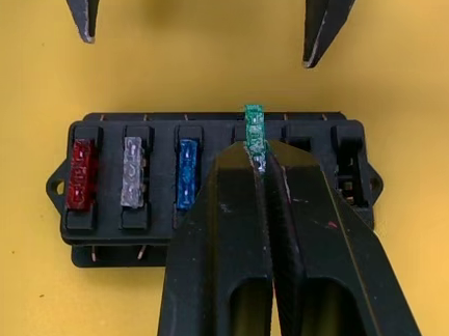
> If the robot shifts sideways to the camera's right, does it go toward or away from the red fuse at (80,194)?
away from
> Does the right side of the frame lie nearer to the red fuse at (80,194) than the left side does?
no
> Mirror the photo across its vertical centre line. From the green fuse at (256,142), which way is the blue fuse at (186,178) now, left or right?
right
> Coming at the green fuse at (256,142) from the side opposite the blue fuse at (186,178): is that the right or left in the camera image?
right
